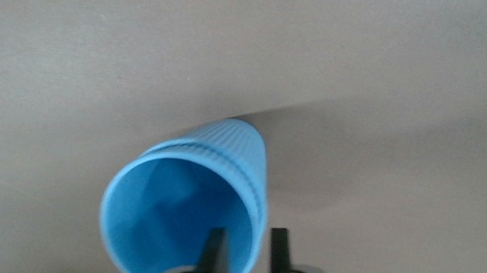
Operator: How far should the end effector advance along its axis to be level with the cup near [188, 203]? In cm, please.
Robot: 10.8 centimeters
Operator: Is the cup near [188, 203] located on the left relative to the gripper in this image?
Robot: yes
